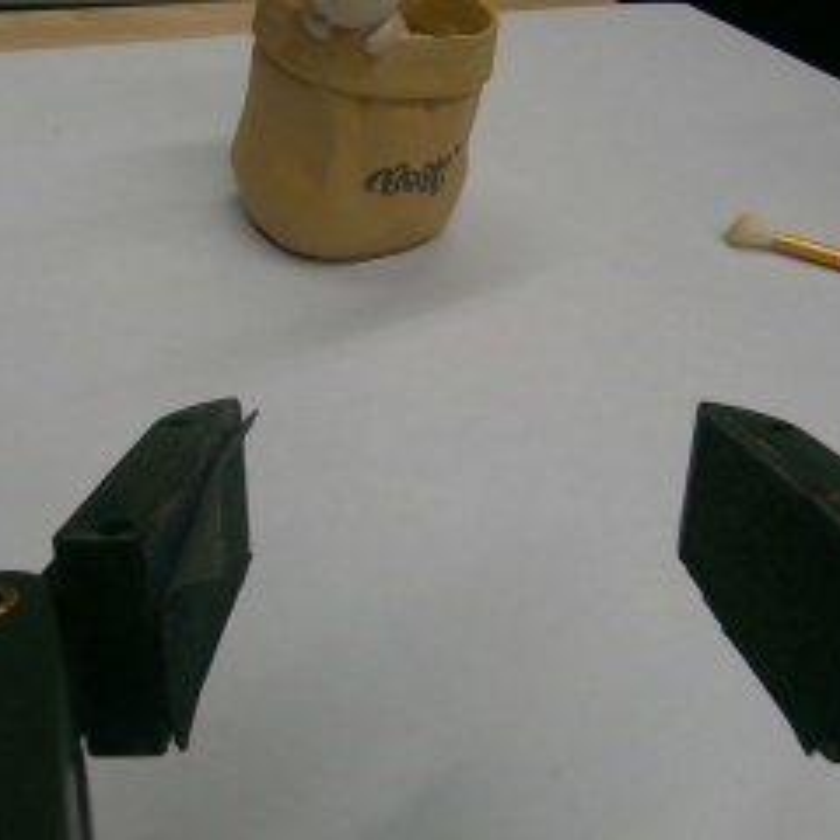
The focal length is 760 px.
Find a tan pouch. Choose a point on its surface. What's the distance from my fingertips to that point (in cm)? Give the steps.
Where the fingertips would meet: at (461, 464), depth ≈ 11.2 cm
Tan pouch: at (358, 117), depth ≈ 23.1 cm
Forward = object depth − fingertip depth = 23.1 − 11.2 = 11.9 cm
Right of the fingertips ≈ -2.0 cm
Down from the fingertips ≈ -9.9 cm
Total distance = √(forward² + right² + down²) = √(11.9² + (-2.0)² + (-9.9)²) = 15.6 cm
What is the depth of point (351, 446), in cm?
20.8
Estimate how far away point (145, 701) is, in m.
0.072
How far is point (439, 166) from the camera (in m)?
0.257
